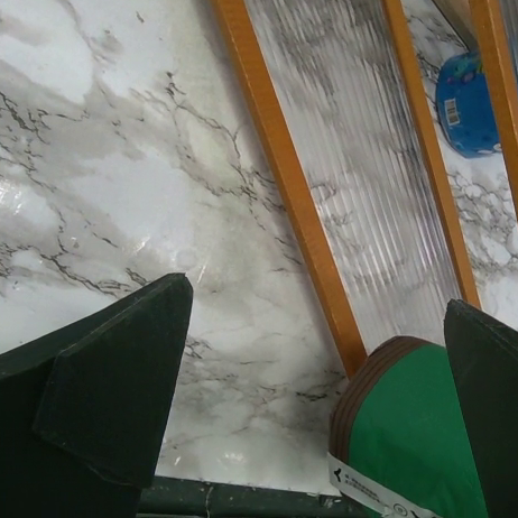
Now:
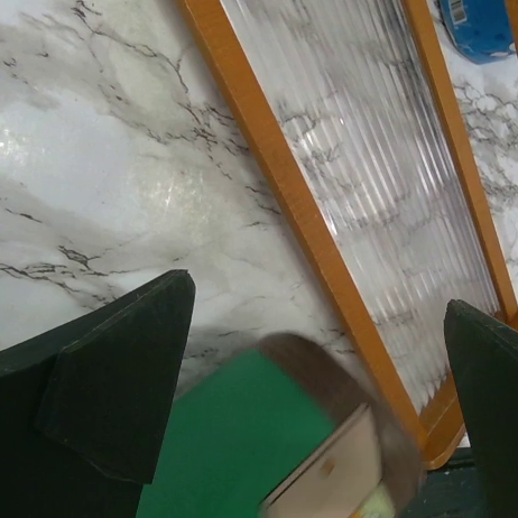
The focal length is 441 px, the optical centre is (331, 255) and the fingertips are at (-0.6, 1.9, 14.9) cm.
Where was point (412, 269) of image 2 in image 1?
[406, 326]
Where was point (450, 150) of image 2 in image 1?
[442, 226]
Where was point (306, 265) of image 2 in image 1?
[319, 310]
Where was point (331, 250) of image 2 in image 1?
[341, 298]
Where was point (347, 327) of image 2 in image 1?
[347, 371]
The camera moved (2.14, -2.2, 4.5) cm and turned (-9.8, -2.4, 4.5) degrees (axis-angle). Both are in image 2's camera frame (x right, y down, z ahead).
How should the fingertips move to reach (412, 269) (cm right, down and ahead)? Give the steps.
Same point in image 1: (406, 326)
Lens distortion: small
Without the rotation = (406, 326) rotated by (9.8, 2.4, -4.5) degrees = (427, 244)
Parallax in y = 244 − 269 = -25 px
Pixels from centre = 244 − 255 = -11 px
Depth = (focal length × move down − pixels from centre × move ahead) / parallax = (441 × (-2.2) − (-11) × 4.5) / (-25) = (-970.2 − (-49.5)) / (-25) = -920.7 / (-25) = 36.8 cm
Right of the camera = (x − centre x) × depth / focal length = (412 − 331) × 36.8 / 441 = 6.8 cm
Down from the camera = (y − centre y) × depth / focal length = (269 − 255) × 36.8 / 441 = 1.2 cm
From the fingertips = (right, down, depth) − fingertips = (6.8, 1.2, 36.8) − (-0.6, 1.9, 14.9) = (7.4, -0.7, 21.9) cm
Between the fingers? no
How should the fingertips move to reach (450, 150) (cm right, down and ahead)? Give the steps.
Same point in image 1: (442, 226)
Lens distortion: small
Without the rotation = (442, 226) rotated by (9.8, 2.4, -4.5) degrees = (460, 138)
Parallax in y = 138 − 150 = -12 px
Pixels from centre = 138 − 255 = -117 px
Depth = (focal length × move down − pixels from centre × move ahead) / parallax = (441 × (-2.2) − (-117) × 4.5) / (-12) = (-970.2 − (-526.5)) / (-12) = -443.7 / (-12) = 37.0 cm
Right of the camera = (x − centre x) × depth / focal length = (450 − 331) × 37.0 / 441 = 10.0 cm
Down from the camera = (y − centre y) × depth / focal length = (150 − 255) × 37.0 / 441 = -8.8 cm
From the fingertips = (right, down, depth) − fingertips = (10.0, -8.8, 37.0) − (-0.6, 1.9, 14.9) = (10.6, -10.7, 22.1) cm
Between the fingers? no
